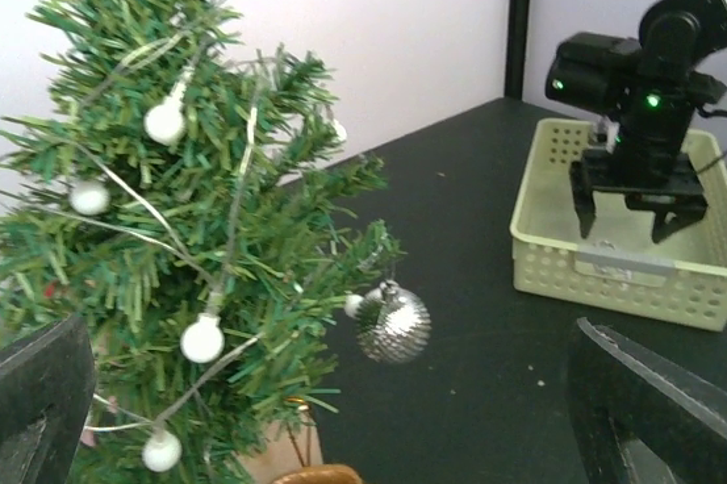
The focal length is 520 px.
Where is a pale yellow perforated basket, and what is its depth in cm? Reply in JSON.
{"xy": [685, 280], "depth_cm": 46.3}
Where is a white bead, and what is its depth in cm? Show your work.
Pixel: (203, 339)
Edge pixels: (187, 358), (217, 327)
Apparent size = √((217 − 187)² + (358 − 327)²) = 43 px
Physical size ≈ 1.5 cm
Depth = focal length × physical size ÷ apparent size = 520 × 1.5 ÷ 43 = 18.1 cm
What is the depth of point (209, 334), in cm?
19.5
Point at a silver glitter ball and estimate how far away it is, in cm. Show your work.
Pixel: (393, 320)
Edge pixels: (359, 304), (423, 347)
Apparent size = √((423 − 359)² + (347 − 304)²) = 77 px
Physical size ≈ 4.6 cm
Depth = focal length × physical size ÷ apparent size = 520 × 4.6 ÷ 77 = 31.1 cm
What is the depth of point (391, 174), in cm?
81.5
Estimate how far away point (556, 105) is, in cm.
100.6
